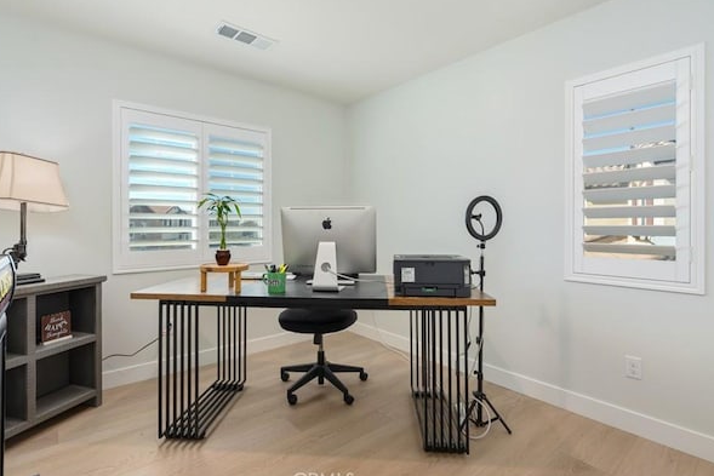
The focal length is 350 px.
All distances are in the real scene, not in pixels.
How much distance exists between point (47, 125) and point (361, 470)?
2941 millimetres

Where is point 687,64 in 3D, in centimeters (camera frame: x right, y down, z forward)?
(176, -92, 186)

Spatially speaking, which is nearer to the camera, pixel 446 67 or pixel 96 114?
pixel 96 114

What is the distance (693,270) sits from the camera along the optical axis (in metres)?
1.86

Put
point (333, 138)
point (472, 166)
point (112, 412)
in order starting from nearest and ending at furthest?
point (112, 412) < point (472, 166) < point (333, 138)

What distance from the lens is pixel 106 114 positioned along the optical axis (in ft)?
8.32

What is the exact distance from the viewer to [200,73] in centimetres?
298

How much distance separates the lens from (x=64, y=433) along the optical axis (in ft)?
6.54

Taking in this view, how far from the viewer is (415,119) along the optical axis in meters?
3.31

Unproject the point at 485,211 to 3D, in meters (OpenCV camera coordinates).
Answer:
(1.01, -0.21, 2.74)

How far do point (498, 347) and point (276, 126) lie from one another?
2.86m

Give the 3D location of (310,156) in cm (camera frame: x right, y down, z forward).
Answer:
(-51, -90, 379)

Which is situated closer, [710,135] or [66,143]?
[710,135]

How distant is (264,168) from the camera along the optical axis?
341 cm

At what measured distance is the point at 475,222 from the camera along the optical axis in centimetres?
284

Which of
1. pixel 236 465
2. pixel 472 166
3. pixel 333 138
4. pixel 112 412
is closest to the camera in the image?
pixel 236 465

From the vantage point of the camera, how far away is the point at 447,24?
2.39m

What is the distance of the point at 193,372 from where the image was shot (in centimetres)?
284

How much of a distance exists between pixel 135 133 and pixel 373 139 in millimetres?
2225

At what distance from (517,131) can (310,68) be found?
6.00ft

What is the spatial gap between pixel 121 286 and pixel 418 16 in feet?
9.59

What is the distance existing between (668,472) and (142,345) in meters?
3.40

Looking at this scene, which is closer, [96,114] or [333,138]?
[96,114]
